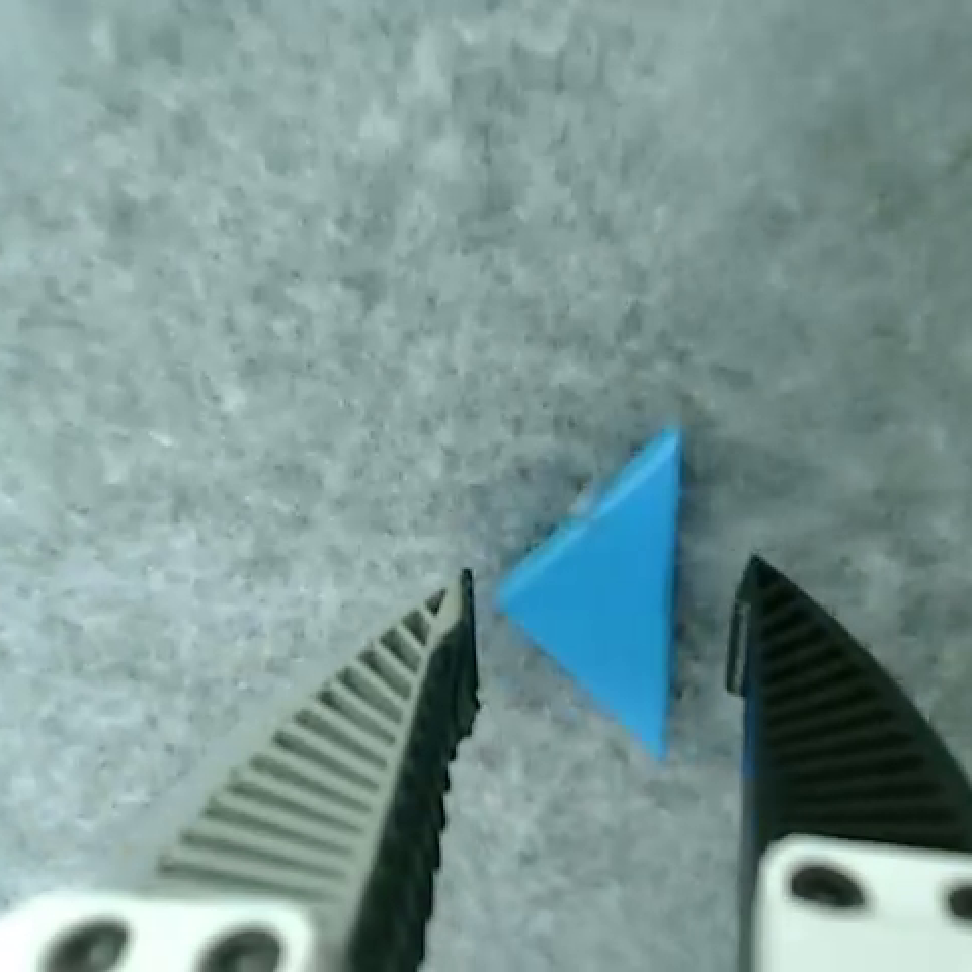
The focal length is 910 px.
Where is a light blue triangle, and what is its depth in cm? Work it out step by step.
Pixel: (610, 588)
Opposite edges: (504, 583), (675, 591)
Size in the image = sqrt((675 - 504)^2 + (591 - 583)^2) = 171 px
True size ≈ 2.4 cm
Depth = focal length * true size / size in the image = 910 * 2.4 / 171 = 12.8 cm
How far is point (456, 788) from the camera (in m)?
0.14
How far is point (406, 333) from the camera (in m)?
0.13
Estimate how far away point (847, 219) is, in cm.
12.6
